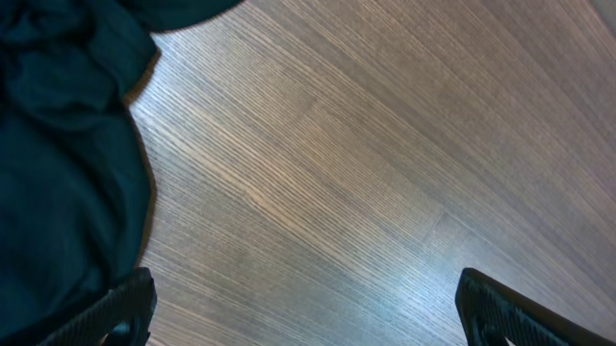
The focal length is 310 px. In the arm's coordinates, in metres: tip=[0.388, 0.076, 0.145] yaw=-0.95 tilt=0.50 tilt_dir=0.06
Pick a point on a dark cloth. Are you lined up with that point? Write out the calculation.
Dark cloth: at (63, 163)
Spot straight below the gripper: (251, 208)
Offset right in the picture ≈ -0.116 m
Offset up in the picture ≈ 0.035 m
Picture right, in the arm's axes = (cos(yaw), sin(yaw)) = (cos(-0.95), sin(-0.95)) = (0.582, -0.813)
Picture up, in the arm's axes = (-sin(yaw), cos(yaw)) = (0.813, 0.582)
Move = offset right × picture right + offset up × picture up = -0.116 × (0.582, -0.813) + 0.035 × (0.813, 0.582) = (-0.039, 0.115) m
New position = tip + move = (0.388, 0.076) + (-0.039, 0.115) = (0.349, 0.191) m
Distance to move = √((-0.039)² + 0.115²) = 0.121 m
Lined up (within 0.02 m)? 0.121 ≥ 0.02, so no
